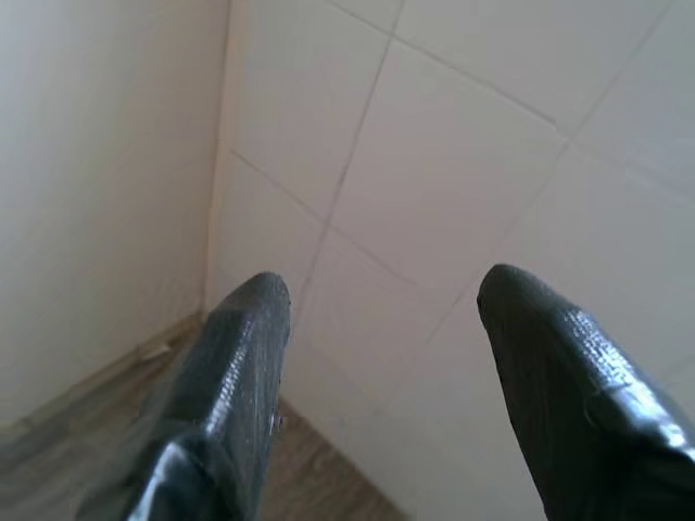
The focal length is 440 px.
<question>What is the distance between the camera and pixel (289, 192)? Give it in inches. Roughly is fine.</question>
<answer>22 in</answer>
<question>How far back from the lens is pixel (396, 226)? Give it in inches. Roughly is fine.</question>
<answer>19 in</answer>
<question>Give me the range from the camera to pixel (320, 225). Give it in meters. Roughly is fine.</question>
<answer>0.56 m</answer>
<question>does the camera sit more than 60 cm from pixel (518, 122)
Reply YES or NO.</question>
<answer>NO</answer>
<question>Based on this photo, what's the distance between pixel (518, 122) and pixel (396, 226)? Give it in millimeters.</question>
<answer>171 mm</answer>
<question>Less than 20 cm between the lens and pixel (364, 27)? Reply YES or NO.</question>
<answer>NO</answer>
